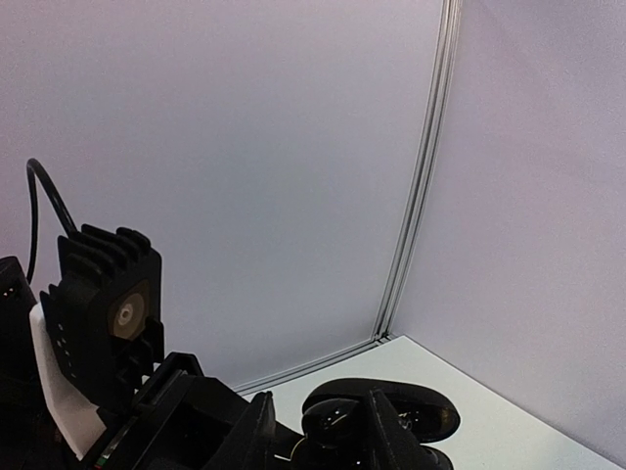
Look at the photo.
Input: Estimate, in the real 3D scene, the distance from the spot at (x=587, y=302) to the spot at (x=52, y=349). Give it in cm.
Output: It's about 69.7 centimetres.
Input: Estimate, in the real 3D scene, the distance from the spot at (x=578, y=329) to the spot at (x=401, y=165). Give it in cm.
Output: It's about 49.4 centimetres.
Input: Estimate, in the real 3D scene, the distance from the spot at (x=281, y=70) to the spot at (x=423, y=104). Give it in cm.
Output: It's about 35.8 centimetres.
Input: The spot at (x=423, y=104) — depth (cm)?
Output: Depth: 66.5 centimetres.
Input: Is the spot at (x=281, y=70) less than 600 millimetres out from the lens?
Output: Yes.
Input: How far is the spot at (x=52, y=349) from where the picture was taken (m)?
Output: Roughly 0.075 metres.
